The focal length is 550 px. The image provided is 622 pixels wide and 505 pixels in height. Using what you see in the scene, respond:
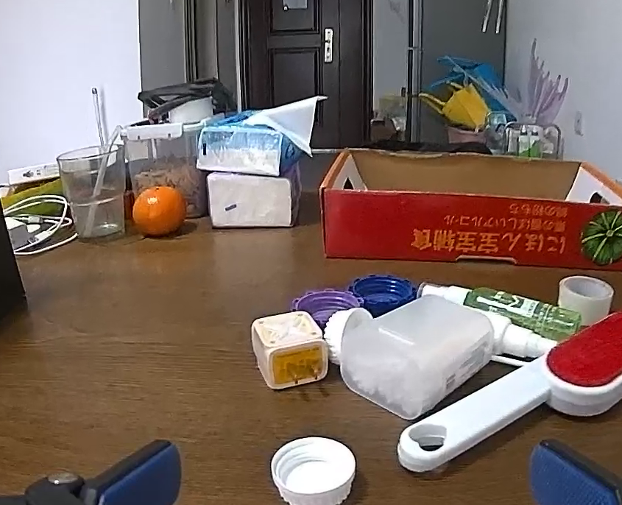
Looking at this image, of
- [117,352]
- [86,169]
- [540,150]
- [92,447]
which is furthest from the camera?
[540,150]

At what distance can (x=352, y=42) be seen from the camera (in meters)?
4.692

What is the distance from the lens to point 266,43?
4749mm

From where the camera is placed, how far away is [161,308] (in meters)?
0.464

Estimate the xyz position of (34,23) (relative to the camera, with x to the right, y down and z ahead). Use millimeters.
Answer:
(-1563, -1309, 2626)

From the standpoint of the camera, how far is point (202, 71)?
3.981 metres

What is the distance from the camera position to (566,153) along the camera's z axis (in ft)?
6.777

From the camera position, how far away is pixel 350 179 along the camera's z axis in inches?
26.79

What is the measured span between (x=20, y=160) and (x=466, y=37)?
8.837ft

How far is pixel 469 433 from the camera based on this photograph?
270mm

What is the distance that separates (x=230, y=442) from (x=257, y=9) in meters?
4.942

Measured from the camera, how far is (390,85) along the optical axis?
4.785 m

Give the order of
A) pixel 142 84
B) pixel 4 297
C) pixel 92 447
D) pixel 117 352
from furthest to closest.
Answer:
pixel 142 84 → pixel 4 297 → pixel 117 352 → pixel 92 447

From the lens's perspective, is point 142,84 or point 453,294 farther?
point 142,84

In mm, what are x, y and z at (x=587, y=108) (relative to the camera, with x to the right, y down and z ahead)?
(1021, -566, 1841)

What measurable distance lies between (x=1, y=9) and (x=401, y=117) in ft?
9.814

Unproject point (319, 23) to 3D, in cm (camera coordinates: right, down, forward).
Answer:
(4.9, -205.7, 465.5)

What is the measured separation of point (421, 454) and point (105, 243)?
493mm

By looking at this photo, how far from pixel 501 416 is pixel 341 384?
109mm

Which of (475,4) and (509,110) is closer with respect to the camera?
(509,110)

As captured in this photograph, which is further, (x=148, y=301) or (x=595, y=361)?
(x=148, y=301)

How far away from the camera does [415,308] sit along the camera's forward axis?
1.175ft

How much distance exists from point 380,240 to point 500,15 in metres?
2.931
